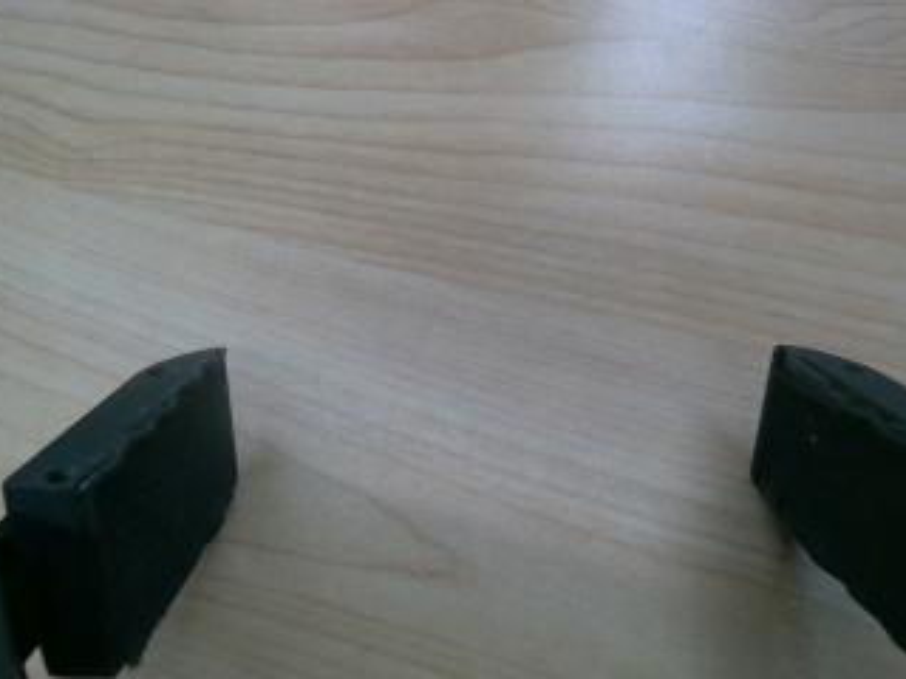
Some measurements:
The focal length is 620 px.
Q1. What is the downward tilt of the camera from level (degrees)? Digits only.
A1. 62

